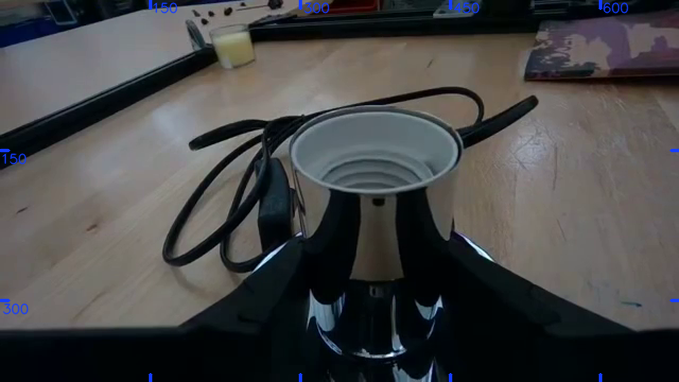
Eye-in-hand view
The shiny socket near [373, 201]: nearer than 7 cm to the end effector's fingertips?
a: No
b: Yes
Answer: b
